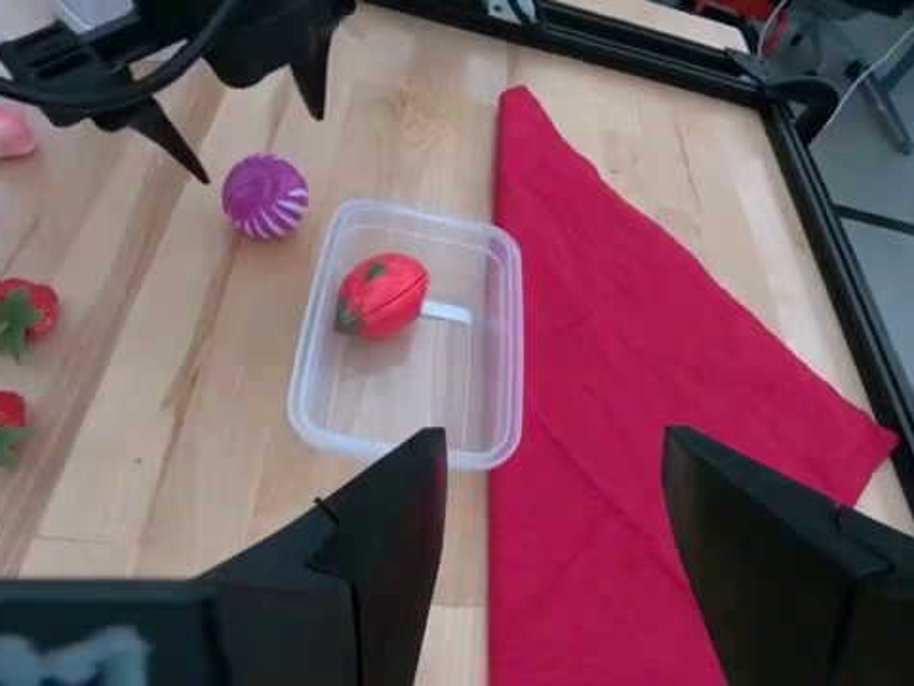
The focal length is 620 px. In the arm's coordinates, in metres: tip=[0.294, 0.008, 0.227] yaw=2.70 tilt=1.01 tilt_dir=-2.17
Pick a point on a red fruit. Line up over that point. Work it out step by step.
Red fruit: at (381, 296)
Going straight down, the gripper lands at: (395, 667)
Gap right in the picture: about -0.032 m
Gap up in the picture: about 0.187 m
Picture right, in the arm's axes = (cos(yaw), sin(yaw)) = (cos(2.70), sin(2.70)) = (-0.904, 0.427)
Picture up, in the arm's axes = (-sin(yaw), cos(yaw)) = (-0.427, -0.904)
Move = gap right * picture right + gap up * picture up = -0.032 * (-0.904, 0.427) + 0.187 * (-0.427, -0.904) = (-0.051, -0.183) m
Target = tip + move = (0.294, 0.008) + (-0.051, -0.183) = (0.243, -0.175) m
Distance to move = sqrt((-0.051)^2 + (-0.183)^2) = 0.190 m
Already lined up (within 0.02 m)? 0.190 >= 0.02, so no
